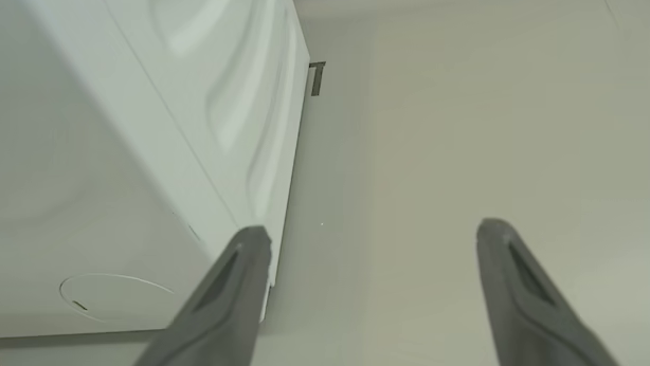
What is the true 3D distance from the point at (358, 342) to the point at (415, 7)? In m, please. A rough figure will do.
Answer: 0.58
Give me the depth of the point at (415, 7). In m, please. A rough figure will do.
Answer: 0.85
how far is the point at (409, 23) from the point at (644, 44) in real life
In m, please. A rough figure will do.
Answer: 0.34
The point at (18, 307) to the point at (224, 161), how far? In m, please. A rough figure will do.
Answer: 0.25
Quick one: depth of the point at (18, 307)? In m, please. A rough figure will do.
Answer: 0.51
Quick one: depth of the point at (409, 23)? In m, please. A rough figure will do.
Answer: 0.82
